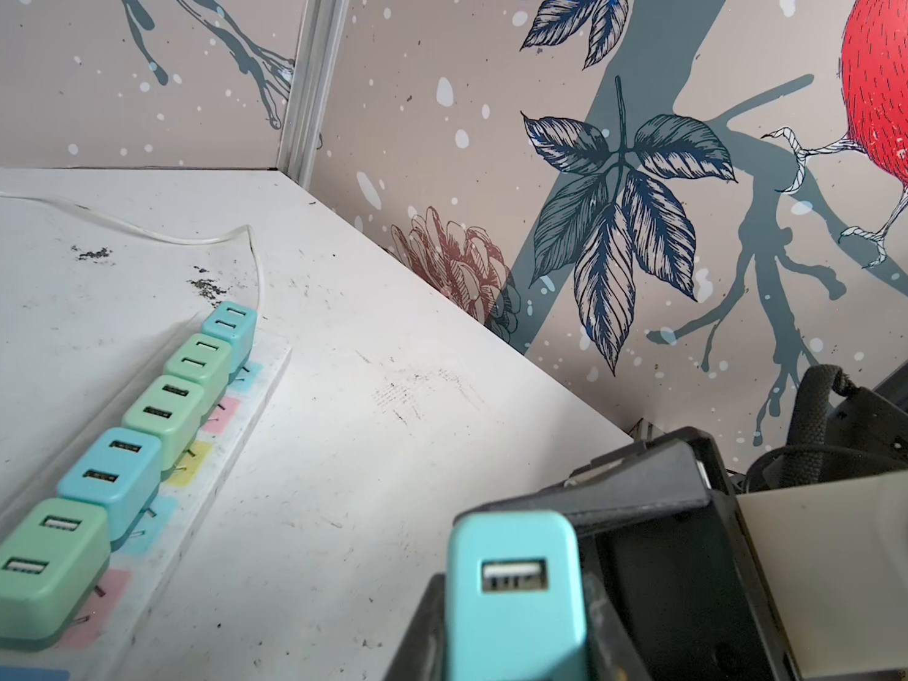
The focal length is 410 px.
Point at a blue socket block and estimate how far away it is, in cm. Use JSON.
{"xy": [517, 669], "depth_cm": 7.0}
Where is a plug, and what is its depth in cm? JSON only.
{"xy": [40, 572], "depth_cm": 16.7}
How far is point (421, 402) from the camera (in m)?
0.456
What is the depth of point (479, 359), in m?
0.574
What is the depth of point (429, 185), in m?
0.657
